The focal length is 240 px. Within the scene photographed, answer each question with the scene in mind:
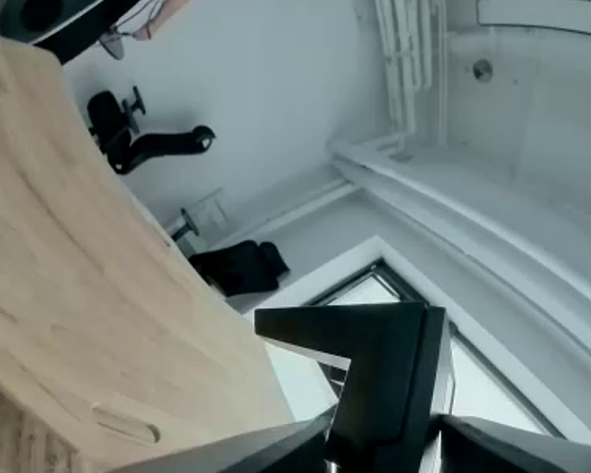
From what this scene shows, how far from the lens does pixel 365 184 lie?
217.1 centimetres

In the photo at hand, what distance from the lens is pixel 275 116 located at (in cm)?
236.5

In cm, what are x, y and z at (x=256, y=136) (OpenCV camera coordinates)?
(-38.9, -94.1, 240.3)

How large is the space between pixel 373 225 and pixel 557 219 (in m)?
1.57

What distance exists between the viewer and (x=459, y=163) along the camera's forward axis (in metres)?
2.20

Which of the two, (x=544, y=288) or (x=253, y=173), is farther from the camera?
(x=253, y=173)

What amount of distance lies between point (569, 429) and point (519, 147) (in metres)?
2.29

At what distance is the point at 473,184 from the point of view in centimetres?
184.2

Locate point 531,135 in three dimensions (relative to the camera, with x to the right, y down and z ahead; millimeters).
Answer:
(1856, -1037, 1415)

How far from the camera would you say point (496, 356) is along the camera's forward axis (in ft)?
3.15

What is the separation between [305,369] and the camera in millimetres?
1655

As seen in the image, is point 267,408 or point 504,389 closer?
point 267,408

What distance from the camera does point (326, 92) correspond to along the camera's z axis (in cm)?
238.9

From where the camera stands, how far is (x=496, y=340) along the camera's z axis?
3.001 feet

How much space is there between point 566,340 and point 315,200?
89.27 inches

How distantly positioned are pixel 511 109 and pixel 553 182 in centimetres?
75.5

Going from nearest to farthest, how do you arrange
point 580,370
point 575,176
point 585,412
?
1. point 585,412
2. point 580,370
3. point 575,176

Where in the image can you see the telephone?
[376, 416]
